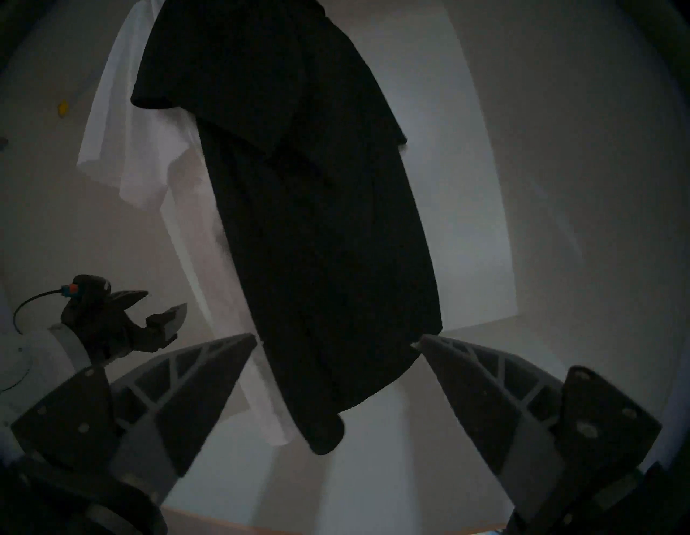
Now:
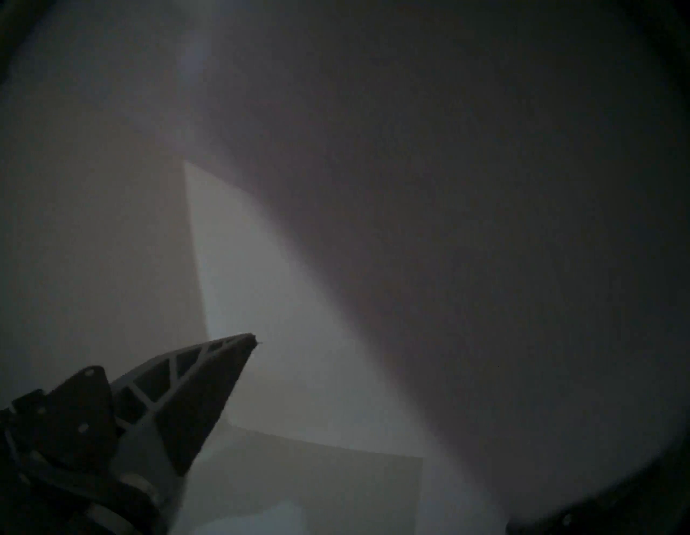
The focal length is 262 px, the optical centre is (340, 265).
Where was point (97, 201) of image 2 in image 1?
[101, 208]
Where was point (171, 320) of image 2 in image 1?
[170, 285]
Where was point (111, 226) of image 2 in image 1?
[114, 224]
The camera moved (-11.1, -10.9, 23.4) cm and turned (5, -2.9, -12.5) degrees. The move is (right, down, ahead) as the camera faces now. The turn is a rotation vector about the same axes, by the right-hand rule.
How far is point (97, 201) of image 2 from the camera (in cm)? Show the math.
Match in image 1: (101, 208)
Lens distortion: too large to triangulate
Estimated depth ≈ 42.0 cm
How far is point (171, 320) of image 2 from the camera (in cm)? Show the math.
Match in image 1: (170, 285)
Lens distortion: too large to triangulate
Estimated depth ≈ 57.6 cm
